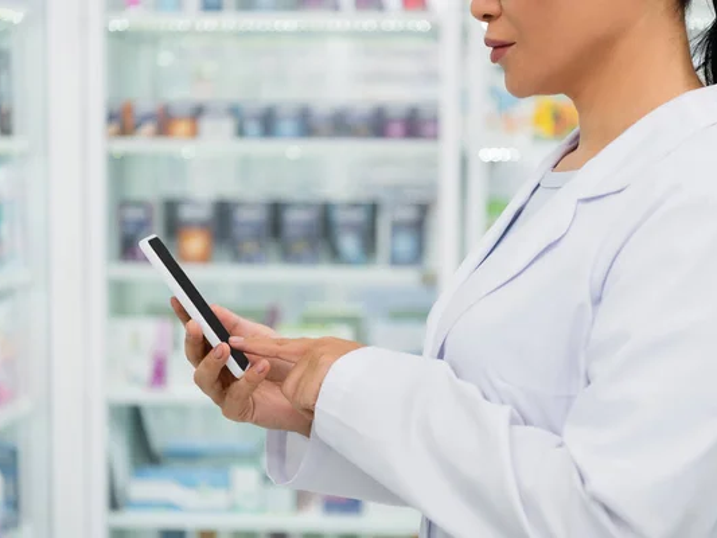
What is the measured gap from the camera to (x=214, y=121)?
3.27m

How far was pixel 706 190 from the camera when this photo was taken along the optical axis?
2.62 feet

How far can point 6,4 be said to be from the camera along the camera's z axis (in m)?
2.91

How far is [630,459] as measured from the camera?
760 millimetres

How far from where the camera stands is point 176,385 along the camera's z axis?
3.36 m

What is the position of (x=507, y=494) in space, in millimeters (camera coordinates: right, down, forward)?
(120, 181, 806)

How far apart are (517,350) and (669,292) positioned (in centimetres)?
18

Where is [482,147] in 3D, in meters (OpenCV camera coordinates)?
(0.39, -0.39, 3.17)

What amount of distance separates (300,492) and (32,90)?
1.56m

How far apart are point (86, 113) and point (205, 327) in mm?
2232

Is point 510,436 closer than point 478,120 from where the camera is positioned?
Yes

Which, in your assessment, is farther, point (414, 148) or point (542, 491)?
point (414, 148)

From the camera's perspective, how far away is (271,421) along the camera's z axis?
1183mm

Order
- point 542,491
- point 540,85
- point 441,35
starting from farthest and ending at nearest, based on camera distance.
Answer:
point 441,35, point 540,85, point 542,491

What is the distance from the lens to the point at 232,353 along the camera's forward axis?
1.10 m

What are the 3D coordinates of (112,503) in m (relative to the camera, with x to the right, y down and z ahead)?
(-0.82, 0.79, 3.37)

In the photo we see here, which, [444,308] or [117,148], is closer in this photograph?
[444,308]

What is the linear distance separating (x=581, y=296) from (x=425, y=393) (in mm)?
159

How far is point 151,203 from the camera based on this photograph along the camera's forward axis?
133 inches

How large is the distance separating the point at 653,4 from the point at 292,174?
274cm

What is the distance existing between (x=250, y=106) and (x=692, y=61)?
7.90 ft

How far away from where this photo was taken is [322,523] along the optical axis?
3.30 m

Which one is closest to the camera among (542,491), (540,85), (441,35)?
(542,491)
